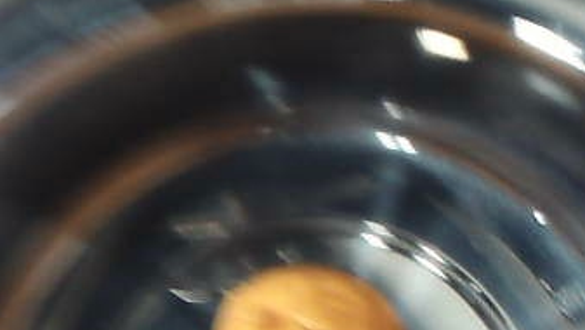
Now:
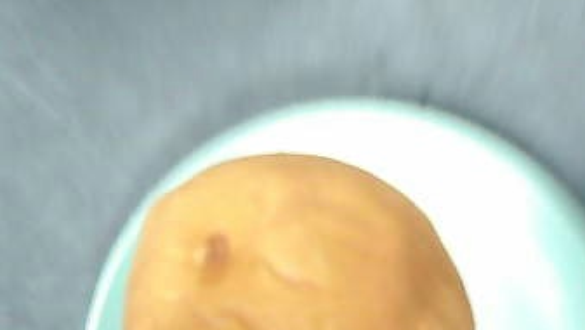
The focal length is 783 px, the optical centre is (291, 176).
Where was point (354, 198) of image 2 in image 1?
moved
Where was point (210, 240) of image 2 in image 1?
moved
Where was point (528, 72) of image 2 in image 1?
out of view
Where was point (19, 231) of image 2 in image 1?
out of view
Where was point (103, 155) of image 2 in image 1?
out of view
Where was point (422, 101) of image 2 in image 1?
out of view
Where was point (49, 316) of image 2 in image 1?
out of view
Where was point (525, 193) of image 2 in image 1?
out of view
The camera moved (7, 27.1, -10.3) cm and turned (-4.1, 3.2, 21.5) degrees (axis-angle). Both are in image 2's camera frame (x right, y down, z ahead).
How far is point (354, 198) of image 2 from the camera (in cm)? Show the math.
In image 1: it moved, so can't triangulate
Depth by eye: about 10.0 cm
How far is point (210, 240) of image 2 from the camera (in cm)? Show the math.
In image 1: it moved, so can't triangulate
Depth by eye: about 9.5 cm
